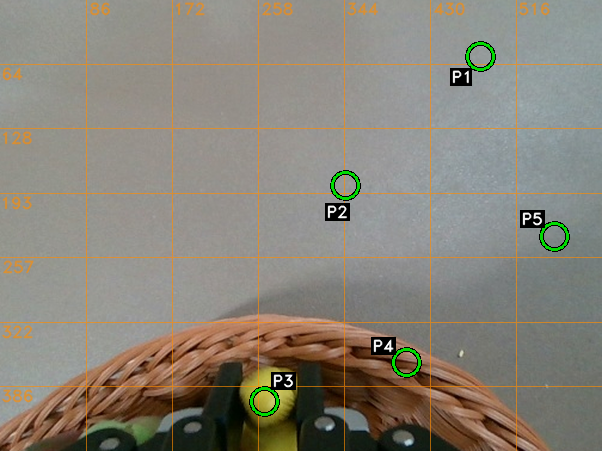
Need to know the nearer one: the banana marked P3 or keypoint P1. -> banana marked P3
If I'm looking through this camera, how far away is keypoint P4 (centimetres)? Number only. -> 16.7
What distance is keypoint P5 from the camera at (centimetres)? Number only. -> 23.0
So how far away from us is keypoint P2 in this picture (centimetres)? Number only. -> 24.2
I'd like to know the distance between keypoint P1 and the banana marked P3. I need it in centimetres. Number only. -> 21.3
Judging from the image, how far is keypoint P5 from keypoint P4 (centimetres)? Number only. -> 11.8
